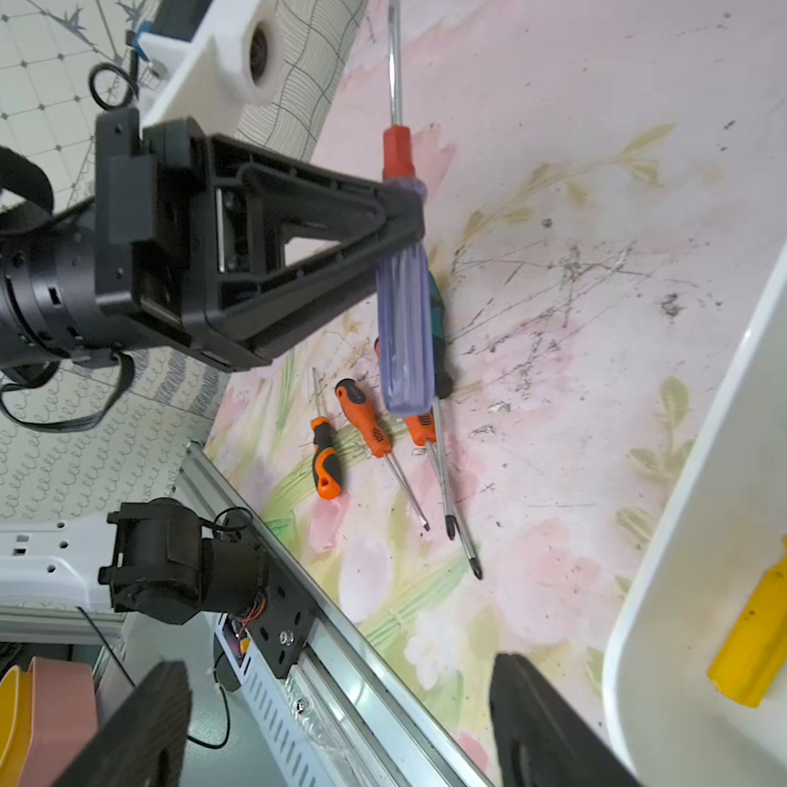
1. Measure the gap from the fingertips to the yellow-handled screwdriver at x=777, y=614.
19.8 centimeters.
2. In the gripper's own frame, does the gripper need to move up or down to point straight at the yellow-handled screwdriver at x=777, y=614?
Down.
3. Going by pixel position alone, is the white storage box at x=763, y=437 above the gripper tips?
Yes.
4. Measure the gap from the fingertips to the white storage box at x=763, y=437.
20.4 centimeters.
